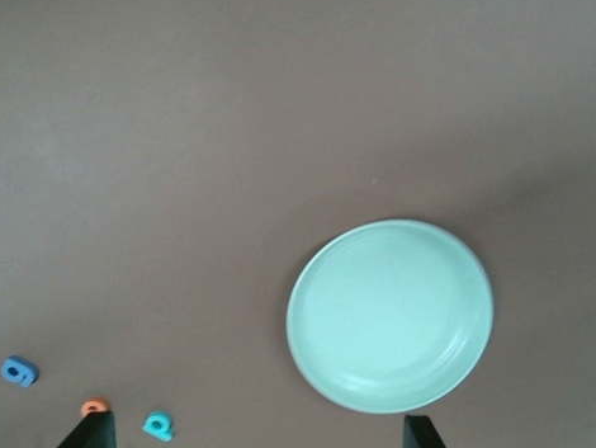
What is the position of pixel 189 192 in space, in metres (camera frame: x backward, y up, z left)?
(-0.467, 0.030, 0.103)

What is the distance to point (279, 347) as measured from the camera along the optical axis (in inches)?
19.69

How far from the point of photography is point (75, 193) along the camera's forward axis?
0.467m

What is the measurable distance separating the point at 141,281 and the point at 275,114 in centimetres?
20.9

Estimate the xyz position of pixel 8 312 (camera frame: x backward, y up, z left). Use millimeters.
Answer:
(-491, -90, 295)

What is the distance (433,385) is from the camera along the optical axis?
1.607ft

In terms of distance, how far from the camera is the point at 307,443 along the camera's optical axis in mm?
524

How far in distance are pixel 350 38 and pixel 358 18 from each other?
0.018 m

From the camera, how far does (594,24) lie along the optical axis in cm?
43.8

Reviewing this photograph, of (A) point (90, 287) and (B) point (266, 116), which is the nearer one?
(B) point (266, 116)

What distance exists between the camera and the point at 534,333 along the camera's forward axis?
0.497 meters

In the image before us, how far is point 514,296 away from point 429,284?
0.293 ft

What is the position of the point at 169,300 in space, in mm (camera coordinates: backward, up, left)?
(-489, -77, 129)

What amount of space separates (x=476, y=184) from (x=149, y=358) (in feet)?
1.215

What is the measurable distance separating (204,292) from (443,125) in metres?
0.279

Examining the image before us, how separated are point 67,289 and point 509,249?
440mm

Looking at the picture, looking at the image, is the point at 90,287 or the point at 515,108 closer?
the point at 515,108

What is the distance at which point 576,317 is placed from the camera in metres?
0.494

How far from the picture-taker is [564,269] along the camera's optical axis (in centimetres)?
48.4

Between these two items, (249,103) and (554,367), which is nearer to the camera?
(249,103)

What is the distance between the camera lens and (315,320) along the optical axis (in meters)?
0.485
